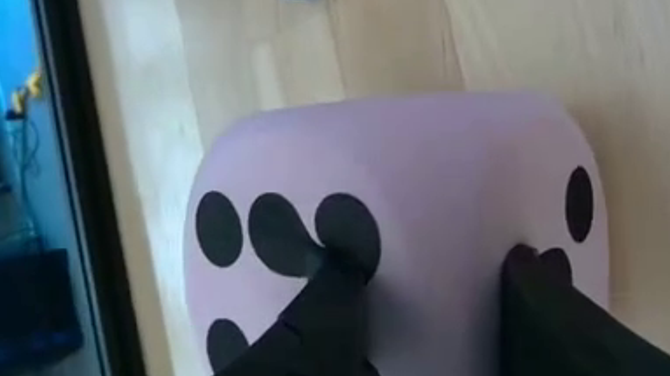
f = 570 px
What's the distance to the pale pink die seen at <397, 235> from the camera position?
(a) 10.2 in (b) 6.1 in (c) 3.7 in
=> c
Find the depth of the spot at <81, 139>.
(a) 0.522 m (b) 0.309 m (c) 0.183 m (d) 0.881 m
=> b
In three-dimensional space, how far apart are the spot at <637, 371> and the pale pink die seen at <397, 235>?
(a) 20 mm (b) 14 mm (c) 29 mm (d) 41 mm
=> d
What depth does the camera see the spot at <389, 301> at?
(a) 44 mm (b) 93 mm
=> b
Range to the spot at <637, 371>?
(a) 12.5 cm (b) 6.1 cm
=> b
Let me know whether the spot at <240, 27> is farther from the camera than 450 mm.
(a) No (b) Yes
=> a
